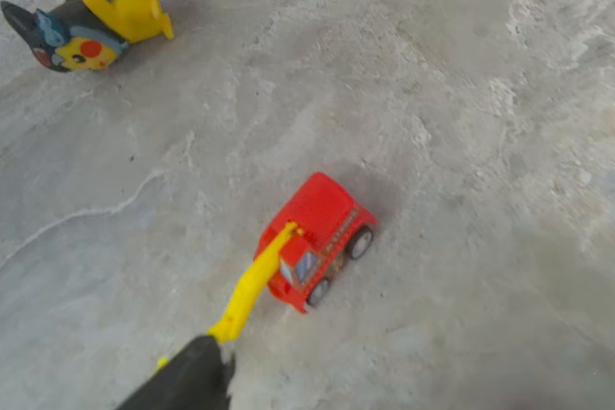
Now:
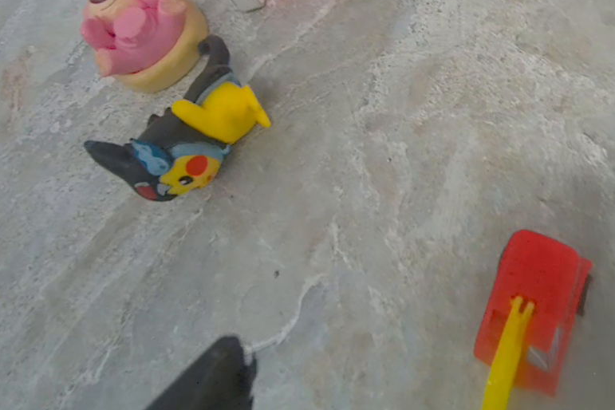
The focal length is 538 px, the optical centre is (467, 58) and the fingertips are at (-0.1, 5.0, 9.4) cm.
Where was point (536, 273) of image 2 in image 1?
[314, 208]
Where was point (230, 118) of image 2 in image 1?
[132, 18]
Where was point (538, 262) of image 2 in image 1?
[320, 199]
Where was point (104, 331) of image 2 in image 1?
out of view
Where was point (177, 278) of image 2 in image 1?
[52, 140]
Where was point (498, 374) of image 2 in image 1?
[250, 276]
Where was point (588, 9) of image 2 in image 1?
[466, 16]
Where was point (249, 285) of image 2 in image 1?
[106, 162]
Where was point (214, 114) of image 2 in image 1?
[119, 11]
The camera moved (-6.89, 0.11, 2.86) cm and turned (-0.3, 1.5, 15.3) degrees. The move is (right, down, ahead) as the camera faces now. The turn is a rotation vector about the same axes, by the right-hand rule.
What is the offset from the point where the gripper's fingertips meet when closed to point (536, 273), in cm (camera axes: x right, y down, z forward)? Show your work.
Match in image 1: (314, 208)
Lens distortion: small
Without the rotation = (314, 208) rotated by (0.3, -1.5, -15.3) degrees = (344, 243)
Shift in x = 344 - 536 = -192 px
Pixels from centre = 344 - 467 = -123 px
Depth = (focal length · move right - pixels from centre · move ahead) / shift = (538 · (-6.89) - (-123) · 2.86) / (-192) = (-3706.82 - (-351.78)) / (-192) = -3355.04 / (-192) = 17.5 cm
Right of the camera ≈ 2.3 cm
Down from the camera ≈ 6.6 cm
Offset = (right, down, depth) - fingertips = (2.3, 6.6, 17.5) - (-0.1, 5.0, 9.4) = (2.4, 1.6, 8.1) cm
Would closing now pinch that exact spot? no
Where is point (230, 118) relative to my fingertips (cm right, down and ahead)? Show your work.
Match in image 1: (132, 18)
Lens distortion: small
Without the rotation = (132, 18) rotated by (0.3, -1.5, -15.3) degrees = (113, 108)
Shift in x = 113 - 230 = -117 px
Pixels from centre = 113 - 467 = -354 px
Depth = (focal length · move right - pixels from centre · move ahead) / shift = (538 · (-6.89) - (-354) · 2.86) / (-117) = (-3706.82 - (-1012.44)) / (-117) = -2694.38 / (-117) = 23.0 cm
Right of the camera ≈ -10.2 cm
Down from the camera ≈ 2.4 cm
Offset = (right, down, depth) - fingertips = (-10.2, 2.4, 23.0) - (-0.1, 5.0, 9.4) = (-10.1, -2.6, 13.6) cm
Would closing now pinch that exact spot? no
